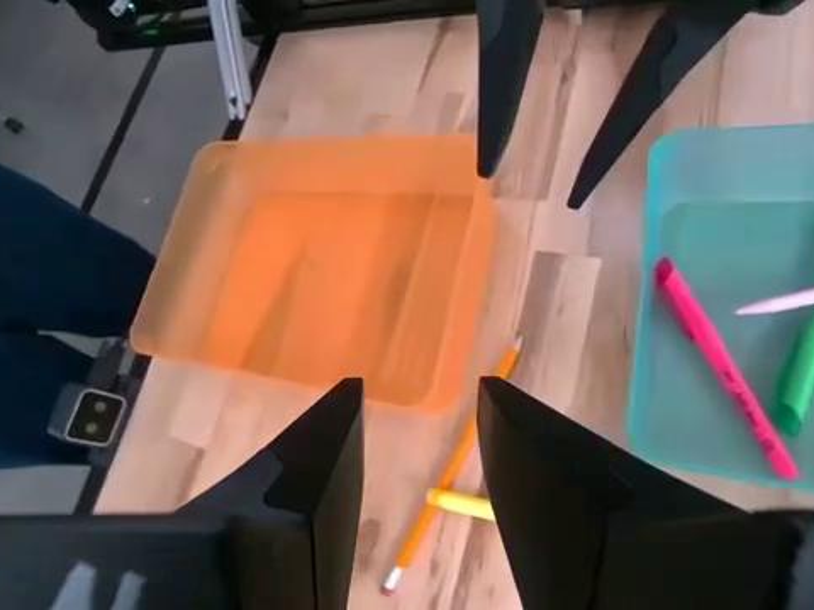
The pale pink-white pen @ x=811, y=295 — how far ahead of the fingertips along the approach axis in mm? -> 187 millimetres.
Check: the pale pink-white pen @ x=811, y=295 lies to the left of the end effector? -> No.
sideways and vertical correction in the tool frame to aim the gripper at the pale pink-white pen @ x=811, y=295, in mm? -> 229 millimetres right, 45 millimetres down.
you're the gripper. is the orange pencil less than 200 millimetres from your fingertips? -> No.
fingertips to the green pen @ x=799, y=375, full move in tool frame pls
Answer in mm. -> 218 millimetres right, 83 millimetres down, 167 millimetres forward.
